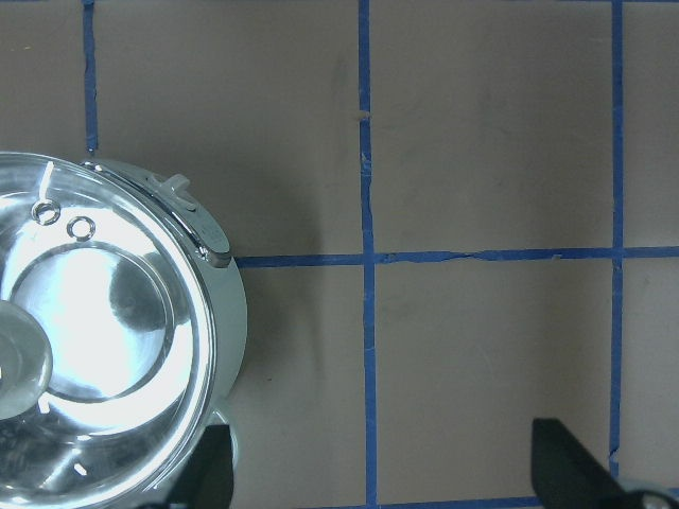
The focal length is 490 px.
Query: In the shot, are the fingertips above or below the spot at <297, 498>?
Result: In the shot, the fingertips are above the spot at <297, 498>.
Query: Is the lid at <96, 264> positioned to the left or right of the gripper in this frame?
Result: Going by the photo, left.
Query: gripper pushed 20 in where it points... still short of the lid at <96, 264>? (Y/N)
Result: N
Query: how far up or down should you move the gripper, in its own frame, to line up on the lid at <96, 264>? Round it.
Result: 1 in up relative to the gripper axis.
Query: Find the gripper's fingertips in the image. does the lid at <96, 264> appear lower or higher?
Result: In the image, the lid at <96, 264> appears higher than the gripper's fingertips.
